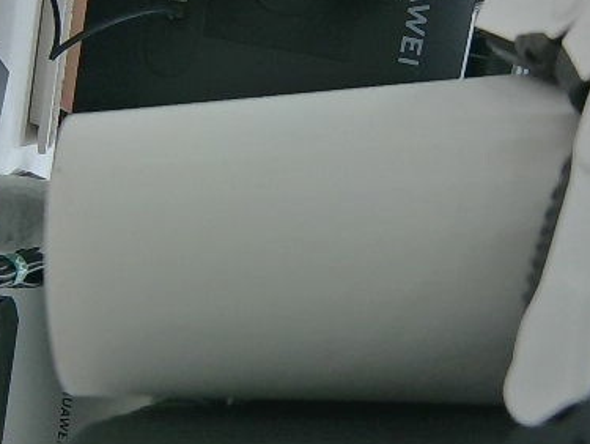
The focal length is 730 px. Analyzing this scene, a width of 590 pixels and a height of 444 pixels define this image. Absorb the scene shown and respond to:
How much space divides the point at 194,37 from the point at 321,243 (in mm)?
522

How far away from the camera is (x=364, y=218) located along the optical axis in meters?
0.104

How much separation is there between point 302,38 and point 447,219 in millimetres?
515

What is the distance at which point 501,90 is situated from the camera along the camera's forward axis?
0.112m

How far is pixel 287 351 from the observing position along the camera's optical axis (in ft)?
0.359

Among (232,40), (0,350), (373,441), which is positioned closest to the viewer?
(373,441)

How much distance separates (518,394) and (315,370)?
0.113 feet

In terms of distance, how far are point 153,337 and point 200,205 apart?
0.072 feet

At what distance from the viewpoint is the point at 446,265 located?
103mm

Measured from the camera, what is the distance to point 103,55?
0.600 meters

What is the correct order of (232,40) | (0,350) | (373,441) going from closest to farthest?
(373,441) < (232,40) < (0,350)

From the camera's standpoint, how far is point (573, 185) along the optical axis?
0.283 feet

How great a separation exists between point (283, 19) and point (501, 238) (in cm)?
52.0

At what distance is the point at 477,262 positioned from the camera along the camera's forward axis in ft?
0.337

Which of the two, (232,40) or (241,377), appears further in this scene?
(232,40)

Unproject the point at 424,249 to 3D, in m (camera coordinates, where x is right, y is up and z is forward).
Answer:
(0.018, -0.004, 0.103)

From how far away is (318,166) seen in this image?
0.108 meters

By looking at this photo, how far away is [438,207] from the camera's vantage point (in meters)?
0.103

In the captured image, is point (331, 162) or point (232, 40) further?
point (232, 40)

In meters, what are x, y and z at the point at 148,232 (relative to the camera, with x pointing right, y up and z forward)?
(-0.022, -0.001, 0.109)

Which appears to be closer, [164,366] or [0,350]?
[164,366]

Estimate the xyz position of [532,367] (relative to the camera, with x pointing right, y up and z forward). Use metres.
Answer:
(0.027, -0.017, 0.084)
